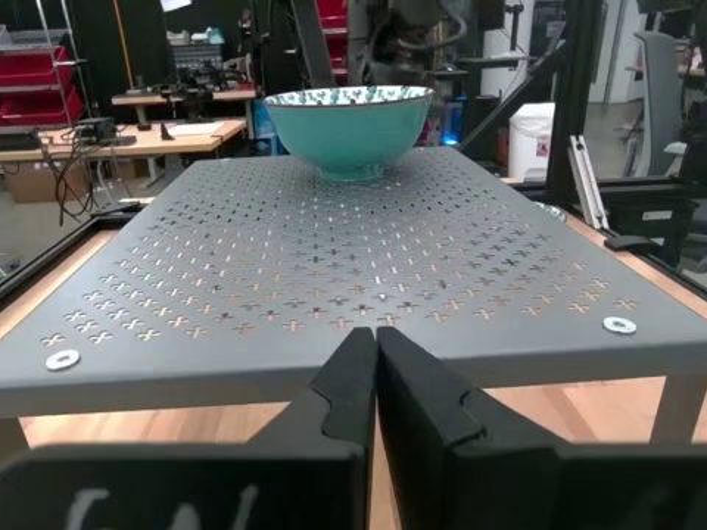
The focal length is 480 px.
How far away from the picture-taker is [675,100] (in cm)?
128.8

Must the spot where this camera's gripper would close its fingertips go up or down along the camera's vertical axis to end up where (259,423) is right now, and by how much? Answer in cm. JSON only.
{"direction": "down", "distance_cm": 9.4}

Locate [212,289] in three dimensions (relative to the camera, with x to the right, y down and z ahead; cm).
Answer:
(-5.5, 1.0, 18.4)

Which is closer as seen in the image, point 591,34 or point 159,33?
point 591,34

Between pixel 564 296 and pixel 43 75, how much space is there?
2.648 m

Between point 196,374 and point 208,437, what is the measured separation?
8.56 inches

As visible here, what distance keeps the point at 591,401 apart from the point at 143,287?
30.5 cm

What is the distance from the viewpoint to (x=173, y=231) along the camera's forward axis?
250 millimetres

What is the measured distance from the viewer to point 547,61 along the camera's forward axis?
2.470ft

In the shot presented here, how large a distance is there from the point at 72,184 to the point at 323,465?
2932mm

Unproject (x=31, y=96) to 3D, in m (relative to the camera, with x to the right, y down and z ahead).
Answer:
(-1.576, -0.825, 2.253)

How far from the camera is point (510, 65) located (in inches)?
153.09

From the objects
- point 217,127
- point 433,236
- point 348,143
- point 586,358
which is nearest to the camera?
point 586,358

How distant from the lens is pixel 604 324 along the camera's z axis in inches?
5.95

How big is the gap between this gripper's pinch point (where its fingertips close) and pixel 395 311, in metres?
0.055

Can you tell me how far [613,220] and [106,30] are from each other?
18.000 ft

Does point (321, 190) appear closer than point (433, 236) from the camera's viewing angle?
No

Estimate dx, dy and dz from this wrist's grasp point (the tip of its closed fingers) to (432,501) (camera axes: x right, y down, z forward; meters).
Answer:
(0.005, 0.012, -0.045)

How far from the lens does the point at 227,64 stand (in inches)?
187.33

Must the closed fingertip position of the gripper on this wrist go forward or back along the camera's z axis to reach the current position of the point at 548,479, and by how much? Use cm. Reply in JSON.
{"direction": "back", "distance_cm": 7.4}

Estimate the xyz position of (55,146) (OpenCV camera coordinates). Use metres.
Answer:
(-1.314, -0.522, 2.033)

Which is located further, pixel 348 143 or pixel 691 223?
pixel 691 223

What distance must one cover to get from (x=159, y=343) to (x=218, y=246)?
0.085 metres

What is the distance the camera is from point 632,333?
146 millimetres

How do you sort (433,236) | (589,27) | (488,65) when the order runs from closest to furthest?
1. (433,236)
2. (589,27)
3. (488,65)

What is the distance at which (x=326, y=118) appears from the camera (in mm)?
305

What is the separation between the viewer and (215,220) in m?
0.267
